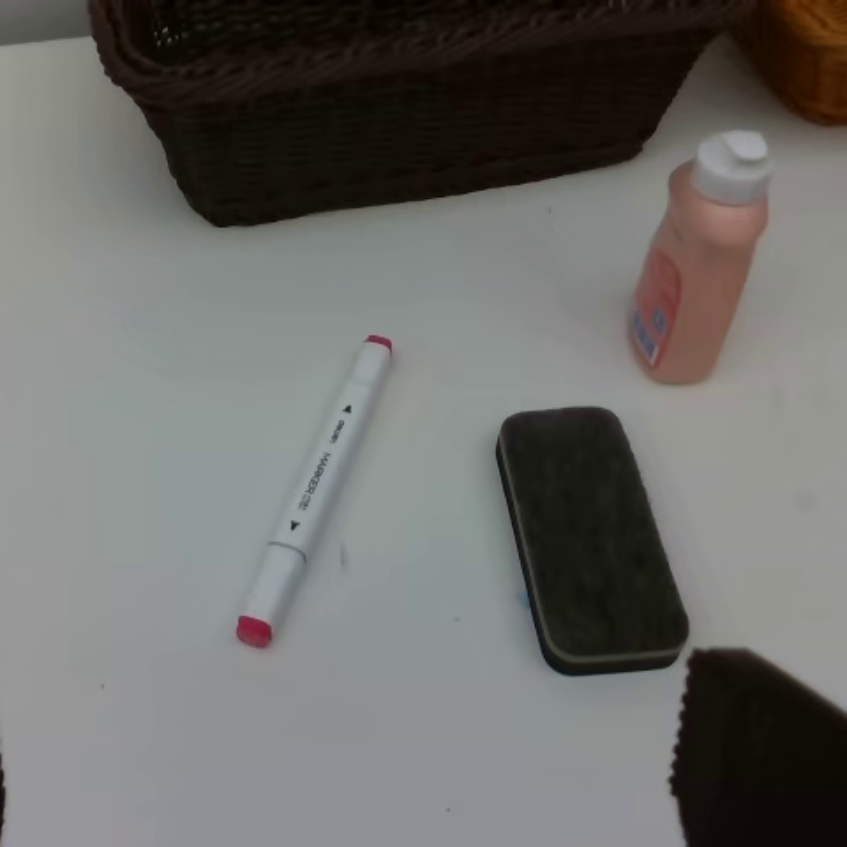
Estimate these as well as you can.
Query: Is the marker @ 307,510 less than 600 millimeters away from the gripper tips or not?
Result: Yes.
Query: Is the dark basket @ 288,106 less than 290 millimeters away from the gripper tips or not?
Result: No.
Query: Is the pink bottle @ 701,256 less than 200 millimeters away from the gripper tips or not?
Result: No.
